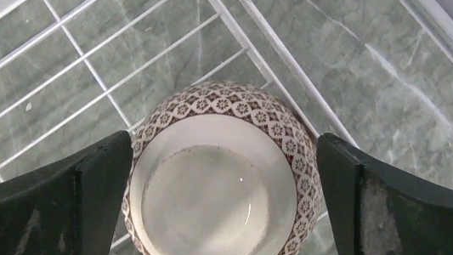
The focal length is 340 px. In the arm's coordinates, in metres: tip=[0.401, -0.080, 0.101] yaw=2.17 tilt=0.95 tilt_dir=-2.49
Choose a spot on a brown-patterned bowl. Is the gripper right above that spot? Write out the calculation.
Brown-patterned bowl: at (222, 203)
Where the gripper would land: (229, 137)
Error right in the image ≈ -0.002 m
Error up in the image ≈ -0.026 m
Image right, in the arm's axes = (cos(yaw), sin(yaw)) = (cos(2.17), sin(2.17)) = (-0.564, 0.826)
Image up, in the arm's axes = (-sin(yaw), cos(yaw)) = (-0.826, -0.564)
Move = error right · image right + error up · image up = -0.002 · (-0.564, 0.826) + (-0.026) · (-0.826, -0.564) = (0.023, 0.013) m
Target = tip + move = (0.401, -0.080) + (0.023, 0.013) = (0.424, -0.067) m
Distance to move = √(0.023² + 0.013²) = 0.026 m
Lined up (within 0.02 m)? 0.026 ≥ 0.02, so no
